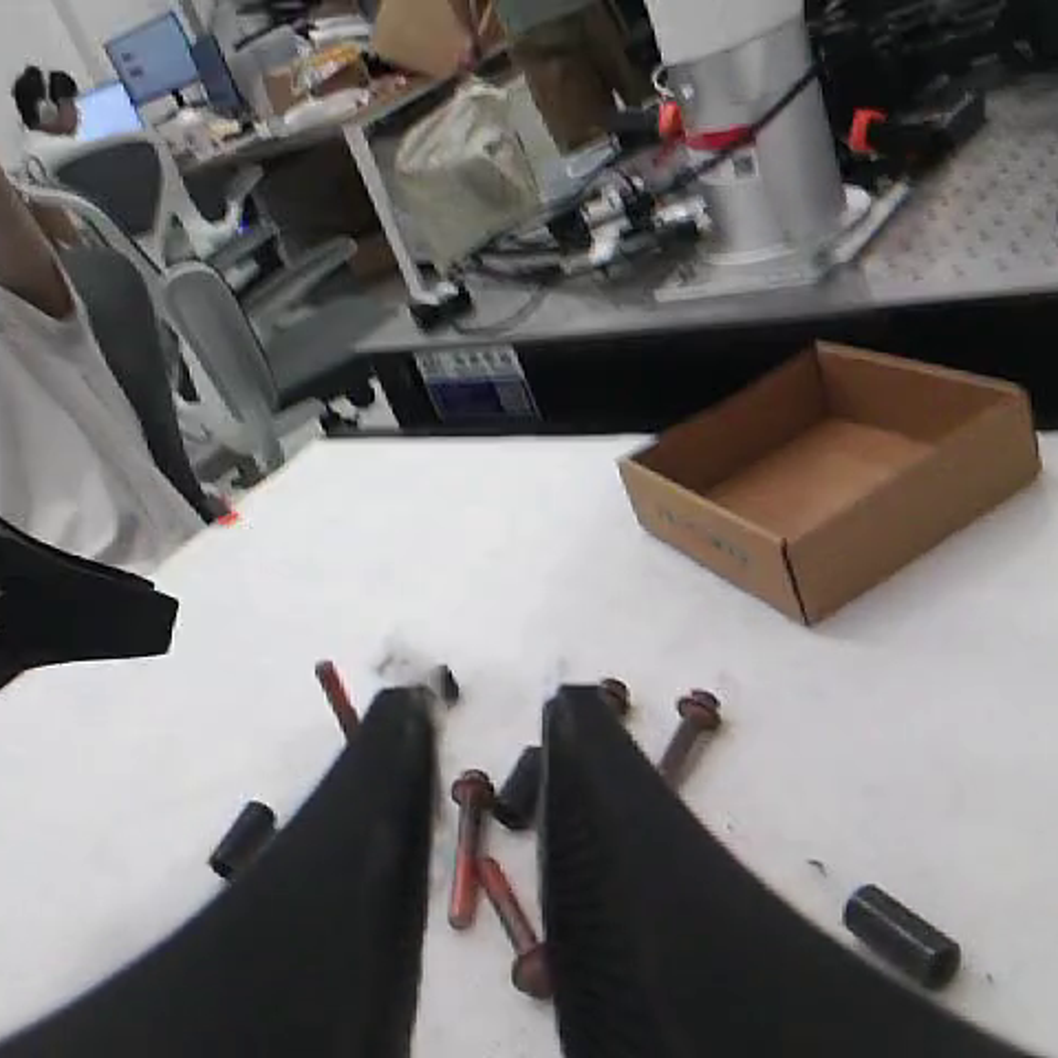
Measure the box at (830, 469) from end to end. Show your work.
True size: about 16.9 cm
Edges: (694, 559), (976, 374)
Apparent size = sqrt((976 - 694)^2 + (559 - 374)^2) = 337 px
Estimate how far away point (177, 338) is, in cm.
138.7
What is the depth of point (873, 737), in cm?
43.8
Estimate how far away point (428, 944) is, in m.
0.430
